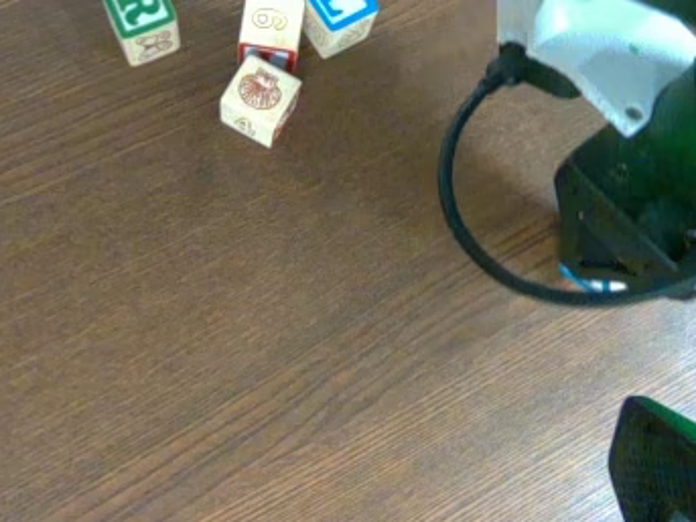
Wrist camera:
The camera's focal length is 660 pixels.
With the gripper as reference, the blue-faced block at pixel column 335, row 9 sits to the right.
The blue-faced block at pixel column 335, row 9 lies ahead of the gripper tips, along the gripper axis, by 27.8 cm.
